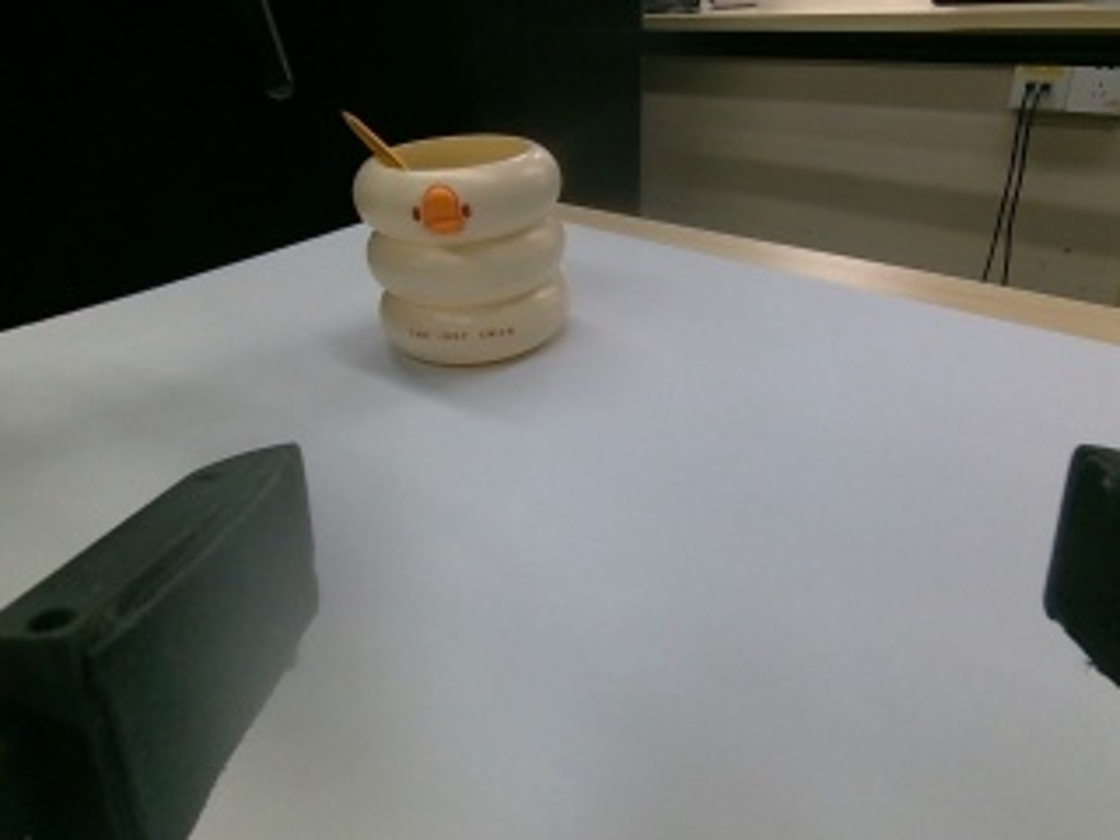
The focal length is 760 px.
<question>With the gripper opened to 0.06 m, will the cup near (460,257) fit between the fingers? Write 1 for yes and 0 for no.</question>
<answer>0</answer>
